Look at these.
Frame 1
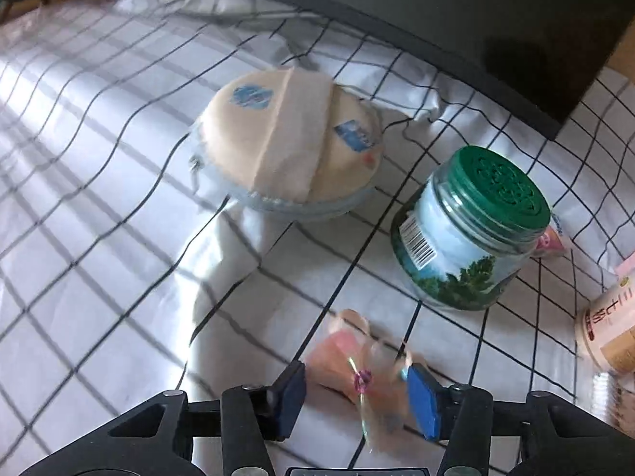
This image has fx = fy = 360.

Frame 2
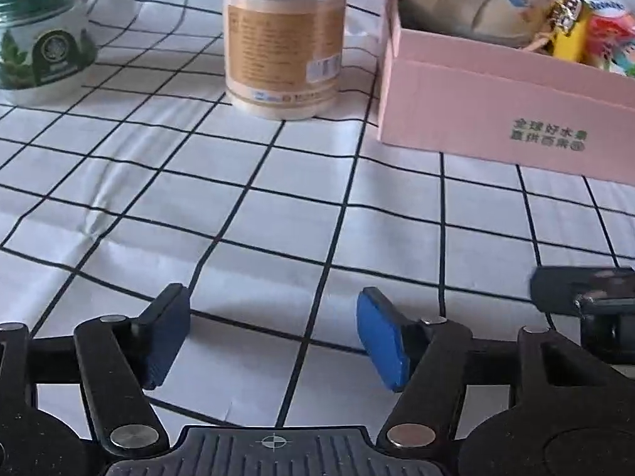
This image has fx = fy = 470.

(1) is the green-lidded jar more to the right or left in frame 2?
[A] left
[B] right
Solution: [A]
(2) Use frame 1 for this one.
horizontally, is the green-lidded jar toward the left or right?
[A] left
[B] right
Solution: [B]
